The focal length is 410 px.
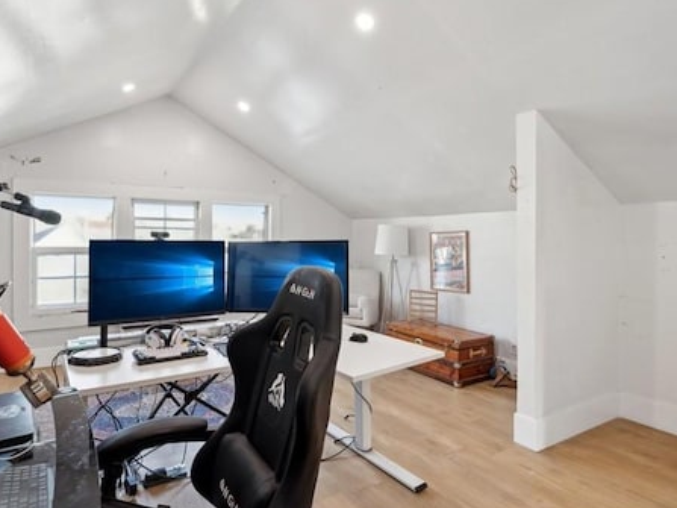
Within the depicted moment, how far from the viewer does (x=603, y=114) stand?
2.60 metres

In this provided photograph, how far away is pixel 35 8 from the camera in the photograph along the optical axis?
5.48ft

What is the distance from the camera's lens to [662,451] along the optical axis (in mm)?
2836

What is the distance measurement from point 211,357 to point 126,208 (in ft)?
9.87

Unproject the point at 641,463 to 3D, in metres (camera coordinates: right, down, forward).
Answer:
(1.73, 1.21, 2.68)

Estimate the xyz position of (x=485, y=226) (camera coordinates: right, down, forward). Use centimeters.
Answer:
(141, -28, 428)

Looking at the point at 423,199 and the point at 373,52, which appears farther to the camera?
the point at 423,199

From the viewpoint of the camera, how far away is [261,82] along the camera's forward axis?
11.7 ft

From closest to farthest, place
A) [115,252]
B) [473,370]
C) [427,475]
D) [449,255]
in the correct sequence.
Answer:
[115,252]
[427,475]
[473,370]
[449,255]

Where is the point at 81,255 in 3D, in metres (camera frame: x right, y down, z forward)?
(-2.69, 0.01, 4.02)

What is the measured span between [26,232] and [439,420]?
4.07 m

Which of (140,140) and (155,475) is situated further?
(140,140)

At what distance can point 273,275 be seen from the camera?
2.34 metres

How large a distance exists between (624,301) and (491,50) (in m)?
2.10

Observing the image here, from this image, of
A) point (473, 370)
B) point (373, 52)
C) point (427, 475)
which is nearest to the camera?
point (427, 475)

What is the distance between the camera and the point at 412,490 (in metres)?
2.24

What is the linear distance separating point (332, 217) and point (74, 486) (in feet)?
16.4

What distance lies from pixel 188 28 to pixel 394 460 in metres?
3.12

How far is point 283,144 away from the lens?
14.9ft

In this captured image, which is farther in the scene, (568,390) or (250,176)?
(250,176)

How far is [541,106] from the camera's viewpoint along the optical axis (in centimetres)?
270

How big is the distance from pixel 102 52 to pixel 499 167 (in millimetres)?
3033

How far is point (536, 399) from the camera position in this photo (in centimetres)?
276
